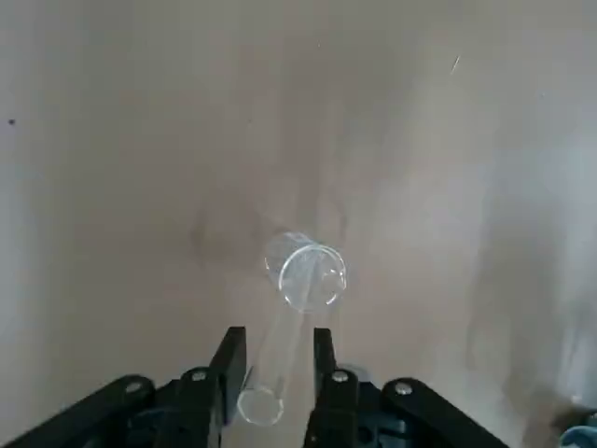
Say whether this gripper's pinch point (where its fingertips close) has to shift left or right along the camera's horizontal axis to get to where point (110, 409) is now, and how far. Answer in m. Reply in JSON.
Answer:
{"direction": "left", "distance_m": 0.041}

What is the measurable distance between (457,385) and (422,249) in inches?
6.94

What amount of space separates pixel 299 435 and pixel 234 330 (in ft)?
0.848

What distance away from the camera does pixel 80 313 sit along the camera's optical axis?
0.847 feet

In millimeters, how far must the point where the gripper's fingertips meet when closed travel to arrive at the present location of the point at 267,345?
168

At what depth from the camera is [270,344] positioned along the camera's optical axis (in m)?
0.315

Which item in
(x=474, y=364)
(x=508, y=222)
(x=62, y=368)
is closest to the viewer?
(x=62, y=368)

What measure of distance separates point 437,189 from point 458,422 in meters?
0.281

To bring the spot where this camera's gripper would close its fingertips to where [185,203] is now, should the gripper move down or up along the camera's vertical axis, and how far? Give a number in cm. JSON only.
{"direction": "up", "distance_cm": 6.9}

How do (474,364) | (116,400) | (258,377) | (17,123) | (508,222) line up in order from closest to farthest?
(116,400), (17,123), (258,377), (508,222), (474,364)

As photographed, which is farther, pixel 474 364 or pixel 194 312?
pixel 474 364

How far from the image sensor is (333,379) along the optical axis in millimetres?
106

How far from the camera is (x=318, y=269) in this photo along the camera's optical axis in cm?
30.7

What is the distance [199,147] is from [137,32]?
0.081 m

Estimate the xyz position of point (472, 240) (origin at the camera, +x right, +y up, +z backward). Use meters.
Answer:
(0.176, -0.011, -0.367)

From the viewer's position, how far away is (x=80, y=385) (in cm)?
26.8

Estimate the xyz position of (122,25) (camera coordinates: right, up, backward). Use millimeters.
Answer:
(-114, 131, -230)

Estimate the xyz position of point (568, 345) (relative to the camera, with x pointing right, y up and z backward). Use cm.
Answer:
(34.2, -14.9, -45.7)

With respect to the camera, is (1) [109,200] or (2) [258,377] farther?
(2) [258,377]

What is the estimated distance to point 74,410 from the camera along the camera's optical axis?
9.3cm

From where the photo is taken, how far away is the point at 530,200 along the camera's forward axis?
0.382 meters

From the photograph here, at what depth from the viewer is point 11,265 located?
0.238 meters

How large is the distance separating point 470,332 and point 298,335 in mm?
202

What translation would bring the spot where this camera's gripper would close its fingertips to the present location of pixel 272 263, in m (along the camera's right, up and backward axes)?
(-0.014, 0.022, -0.144)

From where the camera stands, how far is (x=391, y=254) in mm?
337

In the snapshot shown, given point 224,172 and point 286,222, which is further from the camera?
point 286,222

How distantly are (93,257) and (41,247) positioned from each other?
0.032m
